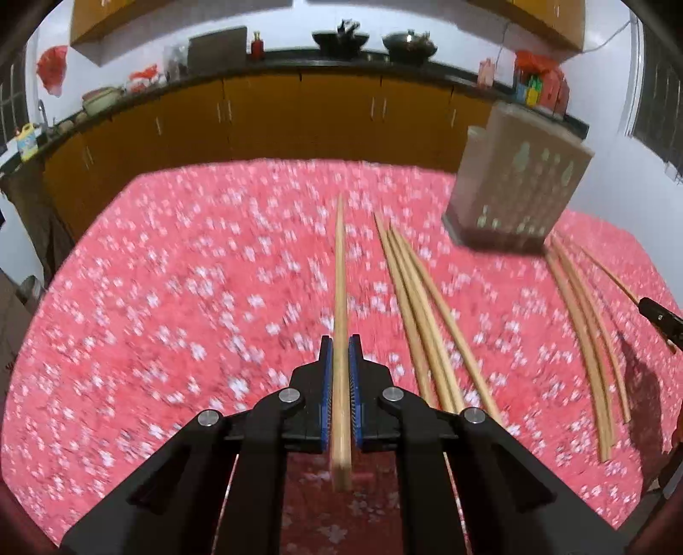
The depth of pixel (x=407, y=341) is 166 millimeters.
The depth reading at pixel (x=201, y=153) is 1151 millimeters.
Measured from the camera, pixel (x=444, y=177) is 340 millimeters away.
